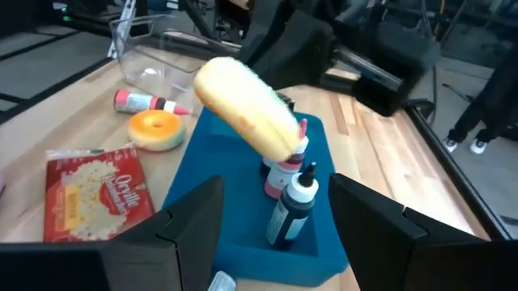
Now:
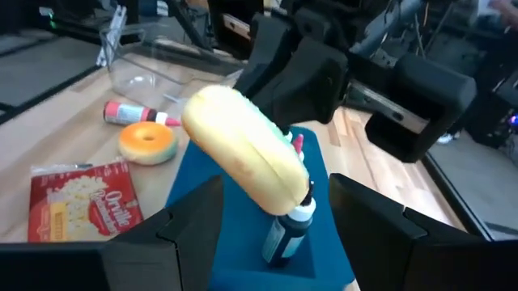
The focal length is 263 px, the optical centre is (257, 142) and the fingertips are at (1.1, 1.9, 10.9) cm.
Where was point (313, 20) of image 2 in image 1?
out of view
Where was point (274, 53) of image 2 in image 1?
[270, 24]
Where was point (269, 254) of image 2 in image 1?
[272, 235]
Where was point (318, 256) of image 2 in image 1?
[320, 237]
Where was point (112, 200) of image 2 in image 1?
[122, 183]
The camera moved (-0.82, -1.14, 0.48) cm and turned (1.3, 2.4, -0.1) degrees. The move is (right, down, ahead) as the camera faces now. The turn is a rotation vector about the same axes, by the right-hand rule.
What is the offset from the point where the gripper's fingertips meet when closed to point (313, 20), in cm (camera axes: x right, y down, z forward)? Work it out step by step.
In image 1: out of view, so can't triangulate
Estimated depth: about 15.5 cm
Right of the camera = (x - centre x) * depth / focal length = (313 - 257) * 15.5 / 263 = 3.3 cm
Down from the camera = (y - centre y) * depth / focal length = (20 - 142) * 15.5 / 263 = -7.2 cm
Offset = (right, down, depth) - fingertips = (3.3, -7.2, 15.5) - (1.1, 1.9, 10.9) = (2.2, -9.1, 4.6) cm
Between the fingers? no
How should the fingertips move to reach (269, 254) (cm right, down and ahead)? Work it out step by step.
In image 1: (272, 235)
Lens distortion: small
With the camera's turn undone = (272, 235) rotated by (-1.3, -2.4, 0.1) degrees = (261, 242)
Shift in y = 242 - 254 = -12 px
Pixels from centre = 242 - 142 = 100 px
Depth = (focal length * move down - pixels from centre * move ahead) / shift = (263 * (-1.14) - 100 * 0.48) / (-12) = (-299.82 - 48) / (-12) = -347.82 / (-12) = 29.0 cm
Right of the camera = (x - centre x) * depth / focal length = (269 - 257) * 29.0 / 263 = 1.3 cm
Down from the camera = (y - centre y) * depth / focal length = (254 - 142) * 29.0 / 263 = 12.3 cm
Offset = (right, down, depth) - fingertips = (1.3, 12.3, 29.0) - (1.1, 1.9, 10.9) = (0.2, 10.4, 18.1) cm
Between the fingers? no
